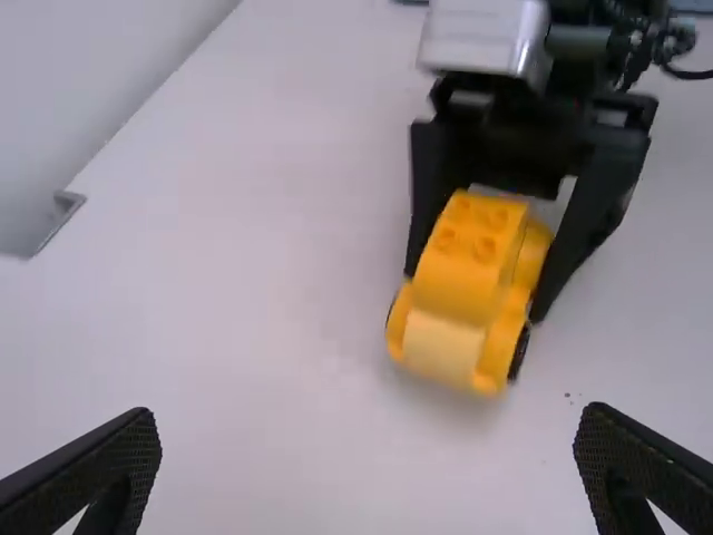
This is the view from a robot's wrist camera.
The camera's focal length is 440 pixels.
For this image, determine the depth of the taxi seen at column 465, row 292. Tell me briefly. Depth: 17.0 cm.
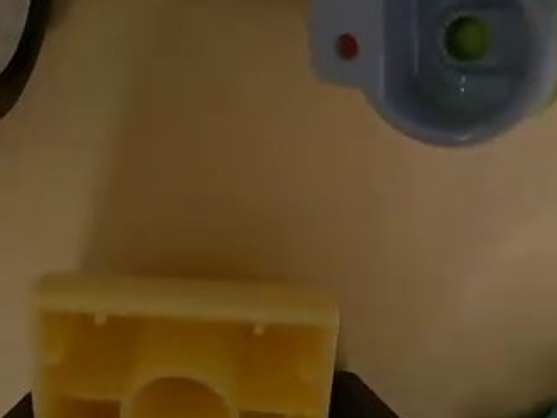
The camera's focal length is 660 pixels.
For this image, determine the depth of point column 226, row 148. Tell me briefly. Depth: 8.6 cm.
